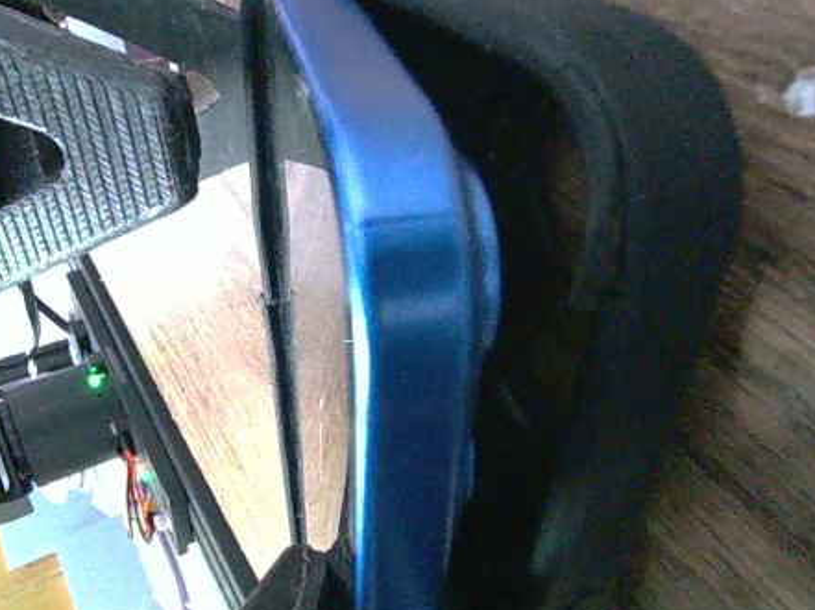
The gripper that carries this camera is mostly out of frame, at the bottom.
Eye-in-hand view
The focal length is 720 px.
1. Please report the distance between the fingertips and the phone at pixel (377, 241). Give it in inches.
2.6 inches.
